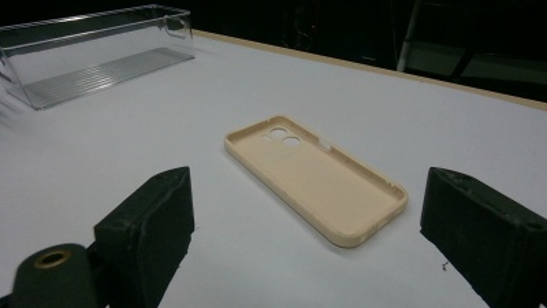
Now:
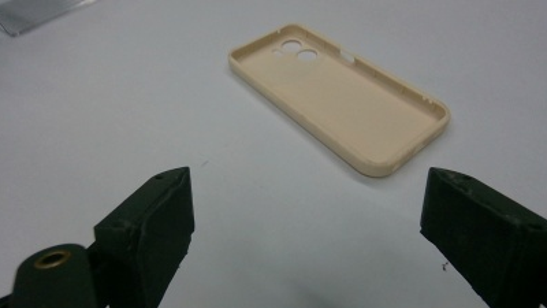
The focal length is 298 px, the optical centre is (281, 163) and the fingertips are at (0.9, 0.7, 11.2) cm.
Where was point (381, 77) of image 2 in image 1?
[352, 162]
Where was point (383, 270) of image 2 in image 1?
out of view
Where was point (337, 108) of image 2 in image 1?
[314, 187]
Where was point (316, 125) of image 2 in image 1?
[296, 200]
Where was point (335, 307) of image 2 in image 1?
out of view
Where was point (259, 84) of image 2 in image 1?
[249, 163]
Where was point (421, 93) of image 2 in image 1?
[385, 178]
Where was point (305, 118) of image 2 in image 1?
[287, 194]
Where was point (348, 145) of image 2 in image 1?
[322, 219]
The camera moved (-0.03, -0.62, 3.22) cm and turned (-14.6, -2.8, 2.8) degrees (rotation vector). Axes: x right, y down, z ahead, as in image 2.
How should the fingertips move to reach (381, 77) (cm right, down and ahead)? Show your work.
In image 1: (352, 162)
Lens distortion: small, but there's too little parallax to triangulate reliably
Estimated depth ≈ 22.7 cm
Right of the camera = (x − centre x) × depth ÷ focal length = (381 − 281) × 22.7 ÷ 298 = 7.6 cm
Down from the camera = (y − centre y) × depth ÷ focal length = (77 − 163) × 22.7 ÷ 298 = -6.6 cm
Offset = (right, down, depth) − fingertips = (7.6, -6.6, 22.7) − (0.9, 0.7, 11.2) = (6.7, -7.3, 11.5) cm
Would the fingertips close on that exact spot? no
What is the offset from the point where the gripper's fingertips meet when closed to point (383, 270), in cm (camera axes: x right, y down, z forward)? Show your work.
In image 1: out of view, so can't triangulate
Estimated depth ≈ 14.5 cm
Right of the camera = (x − centre x) × depth ÷ focal length = (383 − 281) × 14.5 ÷ 298 = 5.0 cm
Down from the camera = (y − centre y) × depth ÷ focal length = (270 − 163) × 14.5 ÷ 298 = 5.2 cm
Offset = (right, down, depth) − fingertips = (5.0, 5.2, 14.5) − (0.9, 0.7, 11.2) = (4.1, 4.5, 3.3) cm
Would the fingertips close on that exact spot? no
